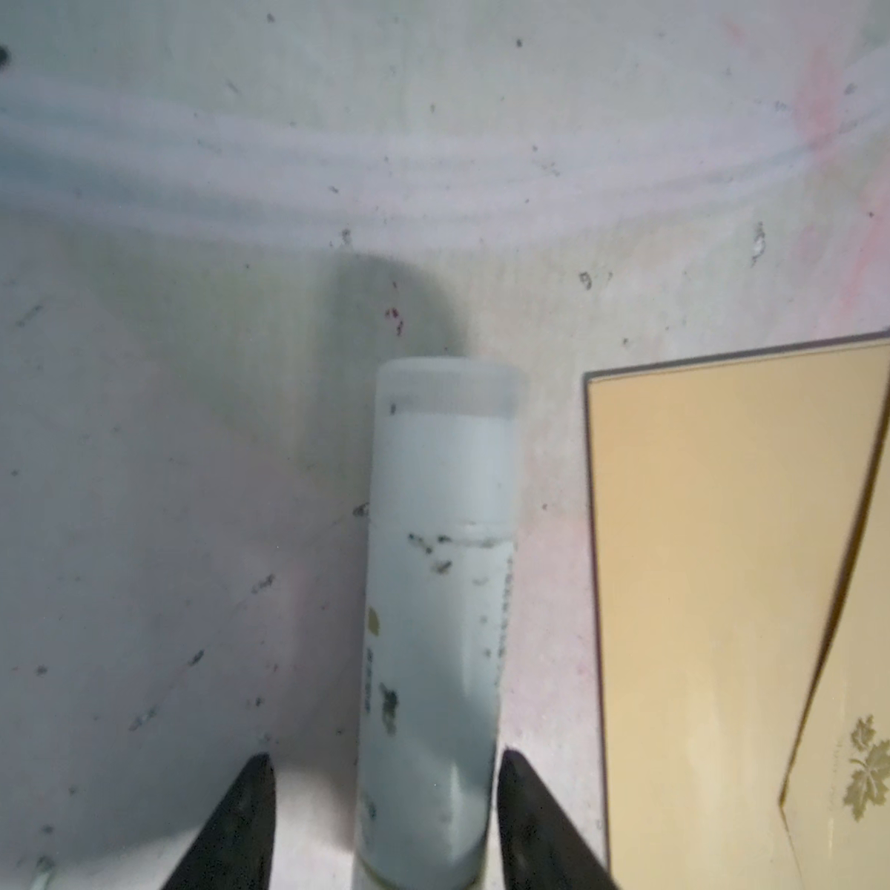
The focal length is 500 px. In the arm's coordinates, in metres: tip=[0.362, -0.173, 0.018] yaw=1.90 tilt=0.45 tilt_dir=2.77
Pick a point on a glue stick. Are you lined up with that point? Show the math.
Glue stick: pixel (432, 577)
Going straight down, the gripper lands at: (376, 776)
Offset right in the picture ≈ 0.005 m
Offset up in the picture ≈ 0.039 m
Picture right, in the arm's axes = (cos(yaw), sin(yaw)) = (cos(1.90), sin(1.90)) = (-0.323, 0.946)
Picture up, in the arm's axes = (-sin(yaw), cos(yaw)) = (-0.946, -0.323)
Move = offset right × picture right + offset up × picture up = 0.005 × (-0.323, 0.946) + 0.039 × (-0.946, -0.323) = (-0.039, -0.008) m
New position = tip + move = (0.362, -0.173) + (-0.039, -0.008) = (0.323, -0.181) m
Distance to move = √((-0.039)² + (-0.008)²) = 0.040 m
Lined up (within 0.02 m)? 0.040 ≥ 0.02, so no
